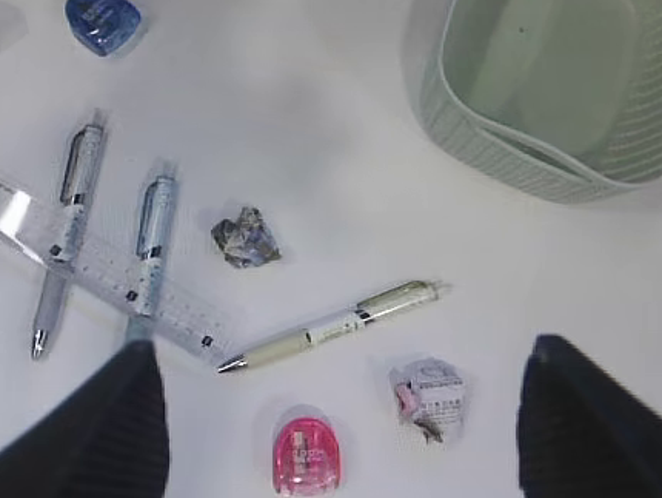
Question: How far does point <116, 204> lie from the point of view of this shot? (Unit: cm) Digits only.
Answer: 45.7

Question: Report the point-to-point distance between point <319, 497> and point <396, 364>. (Unit: cm) Digits only.
Answer: 8.6

Question: How far off is point <319, 497> from whoever took this picture? (Unit: cm) Digits only.
Answer: 43.9

Question: Check whether the distance from the camera to point <539, 208> exceeds 80 centimeters. Reply YES or NO.
Answer: NO

Question: How far back from point <416, 413> is point <488, 11> along the optical axis? (Unit: cm) Digits only.
Answer: 7.3

Question: How far is it from point <539, 208> over to point <582, 321>? (Unit: cm) Digits only.
Answer: 7.6

Question: How far from the camera would you say point <582, 321> is? (Unit: cm) Digits only.
Answer: 47.8

